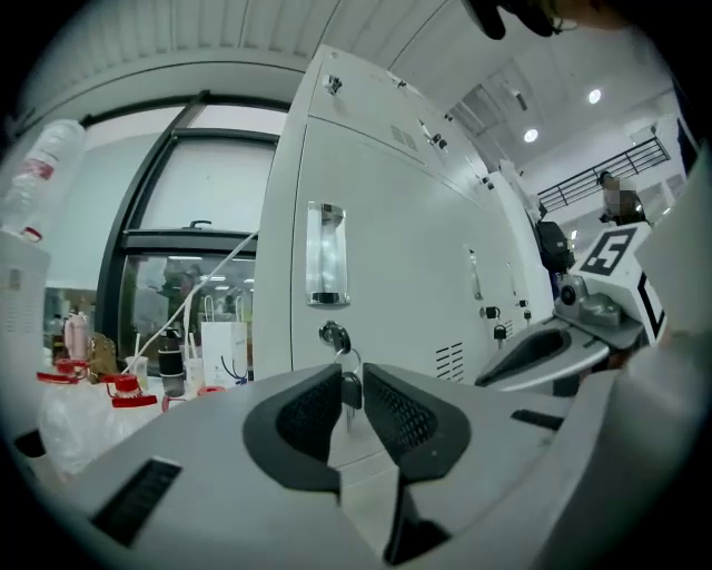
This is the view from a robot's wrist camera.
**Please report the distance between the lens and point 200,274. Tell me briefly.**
68.7 centimeters or so.

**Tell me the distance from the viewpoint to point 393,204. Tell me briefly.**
About 24.0 centimeters.

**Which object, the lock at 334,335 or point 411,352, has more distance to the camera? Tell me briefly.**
Point 411,352 is more distant.

